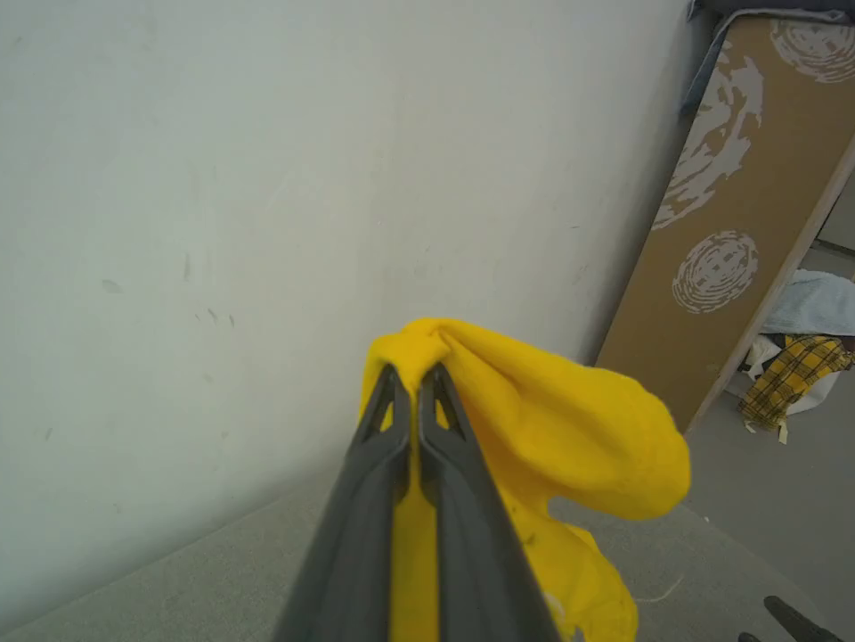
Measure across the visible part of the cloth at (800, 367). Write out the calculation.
Real size ≈ 32.3 cm
Endpoints: (744, 418), (833, 338)
Size in pixels = √((833 − 744)² + (418 − 338)²) = 120 px
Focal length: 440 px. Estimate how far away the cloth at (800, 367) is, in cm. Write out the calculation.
Distance = focal length × real size / size in pixels = 440 × 32.3 / 120 = 118.4 cm
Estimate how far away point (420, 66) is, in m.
0.481
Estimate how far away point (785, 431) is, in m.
1.289
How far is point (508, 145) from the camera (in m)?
0.620
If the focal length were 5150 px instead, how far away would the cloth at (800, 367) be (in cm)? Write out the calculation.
Distance = focal length × real size / size in pixels = 5150 × 32.3 / 120 = 1386.2 cm
